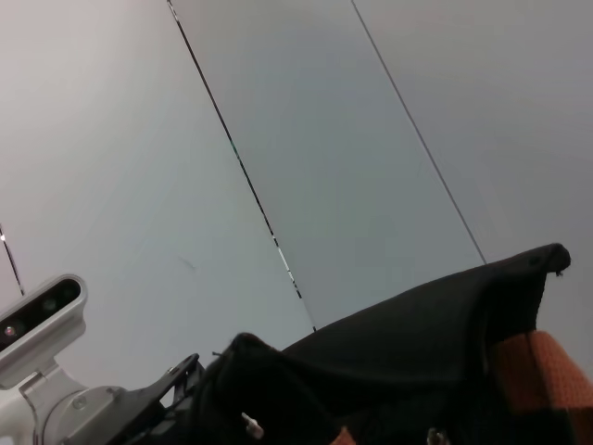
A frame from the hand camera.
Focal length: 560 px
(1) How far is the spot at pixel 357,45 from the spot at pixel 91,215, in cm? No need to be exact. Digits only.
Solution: 46
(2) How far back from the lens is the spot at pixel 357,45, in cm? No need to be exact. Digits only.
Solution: 74
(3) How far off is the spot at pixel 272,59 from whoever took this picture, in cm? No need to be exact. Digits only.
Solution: 88
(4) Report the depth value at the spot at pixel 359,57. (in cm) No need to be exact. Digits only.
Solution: 74
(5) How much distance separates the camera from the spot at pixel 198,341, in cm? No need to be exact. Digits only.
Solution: 87
